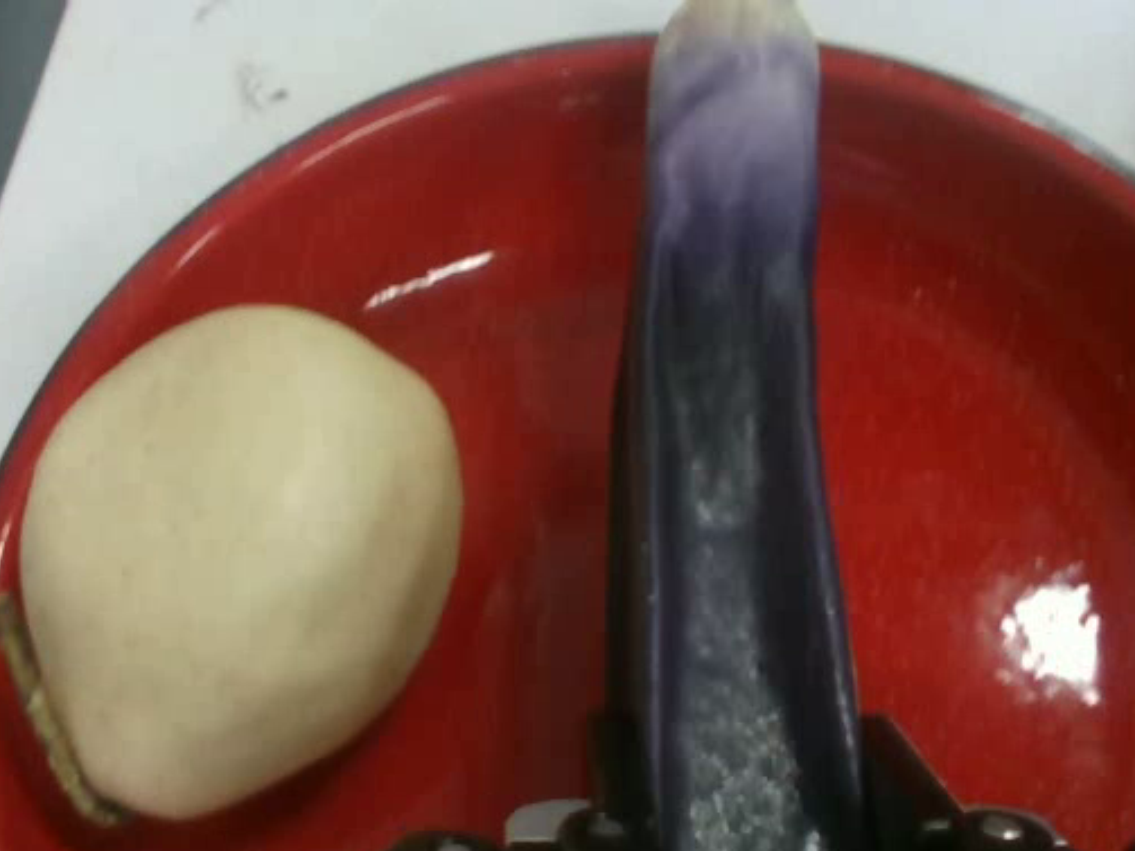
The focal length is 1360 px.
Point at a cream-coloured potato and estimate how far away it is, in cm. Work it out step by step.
Position in the image: (240, 590)
Endpoints: (9, 663), (453, 441)
Apparent size = √((453 − 9)² + (663 − 441)²) = 496 px
Physical size ≈ 8.4 cm
Depth = focal length × physical size / apparent size = 1360 × 8.4 / 496 = 23.0 cm
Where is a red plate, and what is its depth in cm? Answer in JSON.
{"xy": [1057, 384], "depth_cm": 26.2}
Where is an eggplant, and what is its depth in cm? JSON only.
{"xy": [736, 567], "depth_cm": 18.6}
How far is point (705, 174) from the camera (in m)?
0.213
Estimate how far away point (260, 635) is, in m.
0.212
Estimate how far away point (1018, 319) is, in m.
0.266
